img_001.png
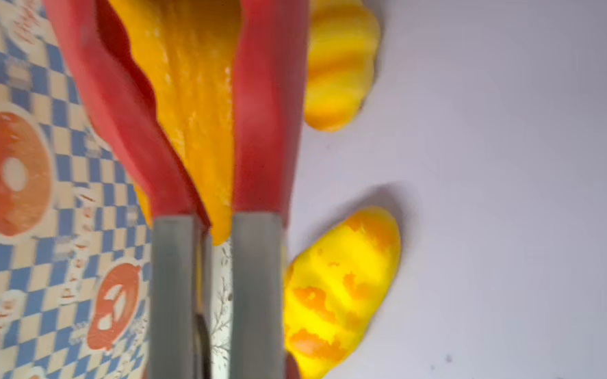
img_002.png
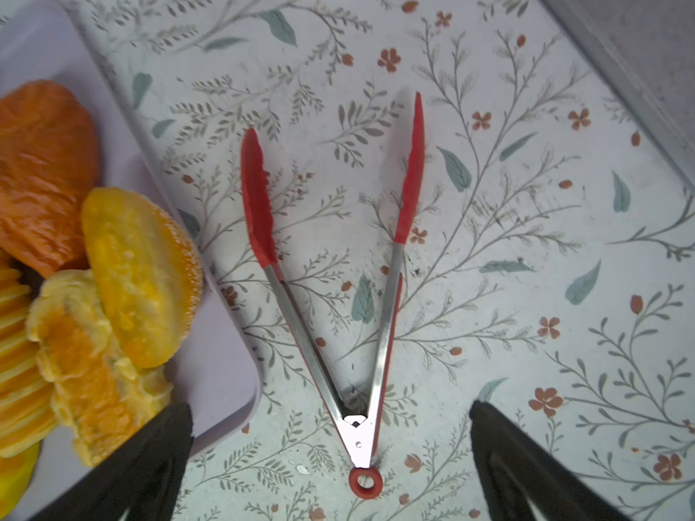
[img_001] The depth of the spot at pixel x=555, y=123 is 249 millimetres.
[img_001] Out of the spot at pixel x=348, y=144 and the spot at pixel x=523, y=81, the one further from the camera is the spot at pixel x=348, y=144.
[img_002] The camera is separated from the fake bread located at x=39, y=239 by 195 millimetres.
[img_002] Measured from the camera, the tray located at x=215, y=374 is 224 millimetres away.
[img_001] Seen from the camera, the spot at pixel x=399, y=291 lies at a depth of 290 millimetres.
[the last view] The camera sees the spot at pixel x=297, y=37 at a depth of 224 millimetres.
